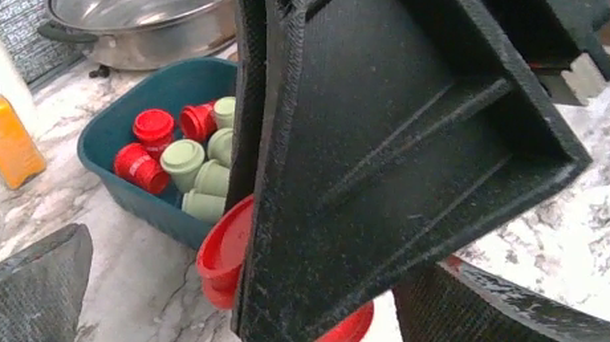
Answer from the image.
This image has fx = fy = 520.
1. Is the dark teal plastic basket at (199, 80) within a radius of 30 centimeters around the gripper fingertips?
no
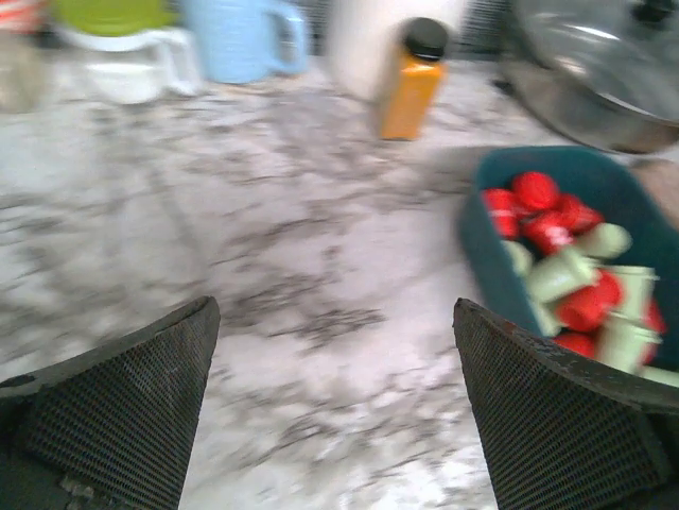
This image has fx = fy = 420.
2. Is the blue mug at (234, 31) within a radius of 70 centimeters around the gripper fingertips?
yes
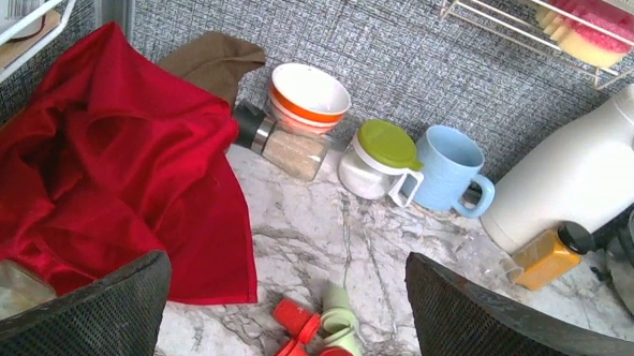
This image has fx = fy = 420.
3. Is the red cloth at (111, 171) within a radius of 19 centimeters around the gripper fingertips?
no
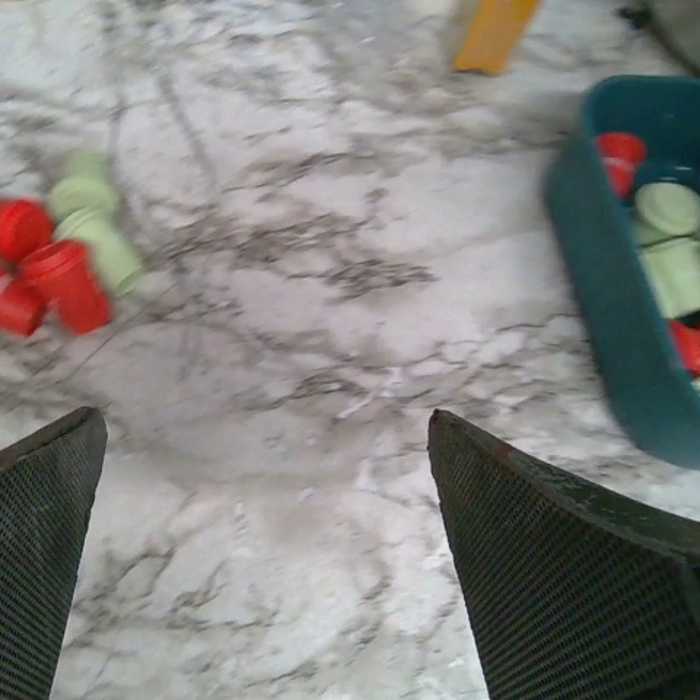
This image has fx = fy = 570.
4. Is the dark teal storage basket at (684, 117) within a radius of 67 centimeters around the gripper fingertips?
yes
